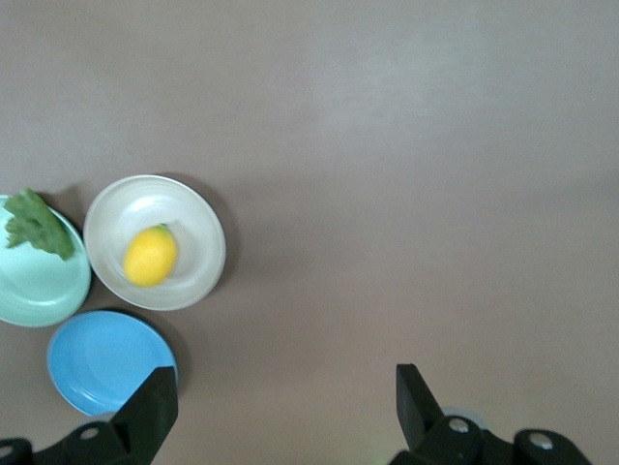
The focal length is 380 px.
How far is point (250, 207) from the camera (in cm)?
53.7
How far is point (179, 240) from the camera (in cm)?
54.3
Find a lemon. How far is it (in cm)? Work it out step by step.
Location: (151, 254)
Edge pixels: (128, 279), (172, 235)
Apparent size = √((172 - 128)² + (279 - 235)²) = 62 px
Real size ≈ 8.1 cm
Depth = focal length × real size / apparent size = 380 × 8.1 / 62 = 49.6 cm
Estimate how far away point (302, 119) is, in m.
0.505
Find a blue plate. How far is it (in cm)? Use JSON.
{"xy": [103, 353], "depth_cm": 59.0}
